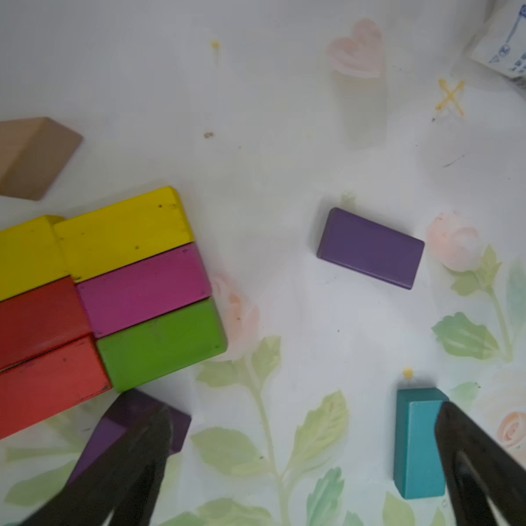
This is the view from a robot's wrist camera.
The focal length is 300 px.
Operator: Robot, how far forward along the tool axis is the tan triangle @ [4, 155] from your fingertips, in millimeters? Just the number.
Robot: 76
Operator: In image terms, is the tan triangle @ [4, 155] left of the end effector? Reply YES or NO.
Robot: YES
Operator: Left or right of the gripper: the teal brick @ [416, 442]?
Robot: right
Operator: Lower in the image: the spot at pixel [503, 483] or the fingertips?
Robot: the spot at pixel [503, 483]
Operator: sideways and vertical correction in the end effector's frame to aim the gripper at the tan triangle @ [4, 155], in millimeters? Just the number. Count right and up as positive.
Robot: (-137, 65)
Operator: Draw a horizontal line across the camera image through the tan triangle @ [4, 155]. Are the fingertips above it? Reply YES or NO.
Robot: NO
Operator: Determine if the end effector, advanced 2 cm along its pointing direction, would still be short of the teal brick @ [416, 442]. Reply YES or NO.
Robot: YES
